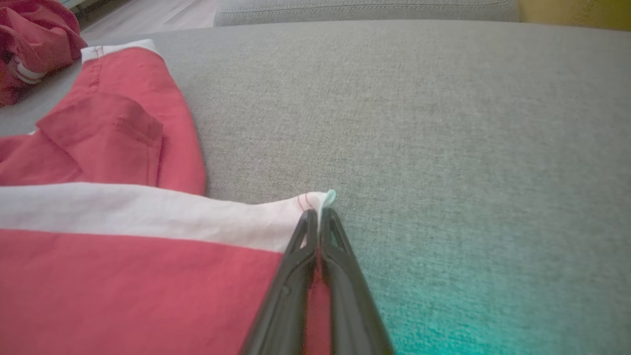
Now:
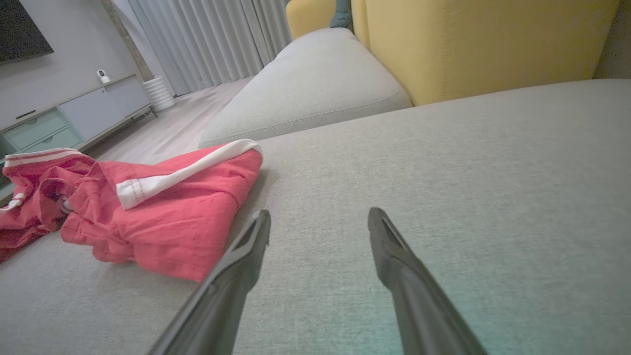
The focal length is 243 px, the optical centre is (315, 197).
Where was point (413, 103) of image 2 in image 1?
[521, 18]
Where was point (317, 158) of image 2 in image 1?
[403, 71]
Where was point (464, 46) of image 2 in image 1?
out of view
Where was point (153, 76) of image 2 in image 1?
out of view
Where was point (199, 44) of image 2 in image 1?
out of view
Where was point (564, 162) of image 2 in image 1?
out of view
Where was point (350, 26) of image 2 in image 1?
out of view
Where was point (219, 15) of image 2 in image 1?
out of view
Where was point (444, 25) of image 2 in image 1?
out of view
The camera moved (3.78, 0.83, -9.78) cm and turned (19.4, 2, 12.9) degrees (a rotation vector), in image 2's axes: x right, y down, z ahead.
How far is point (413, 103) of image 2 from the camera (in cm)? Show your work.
Match in image 1: (521, 18)
Lens distortion: too large to triangulate
Depth ≈ 59.0 cm
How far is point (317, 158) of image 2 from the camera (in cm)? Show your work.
Match in image 1: (403, 71)
Lens distortion: small
Without the rotation = (403, 71) rotated by (-19.4, -2, -12.9) degrees = (366, 150)
Shift in x = 366 - 317 = 49 px
Pixels from centre = 366 - 315 = 51 px
Depth = (focal length × move right - pixels from centre × move ahead) / shift = (243 × 3.78 - 51 × (-9.78)) / 49 = (918.54 - (-498.78)) / 49 = 1417.32 / 49 = 28.9 cm
